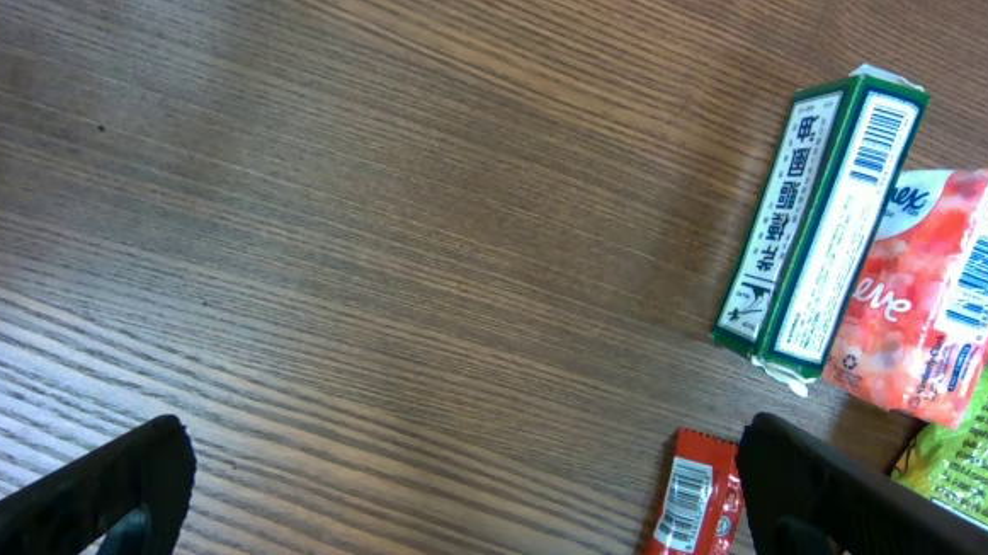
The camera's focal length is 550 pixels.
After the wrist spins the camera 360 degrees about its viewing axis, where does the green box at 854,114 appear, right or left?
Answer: right
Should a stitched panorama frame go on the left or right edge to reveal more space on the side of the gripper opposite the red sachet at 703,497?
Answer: left
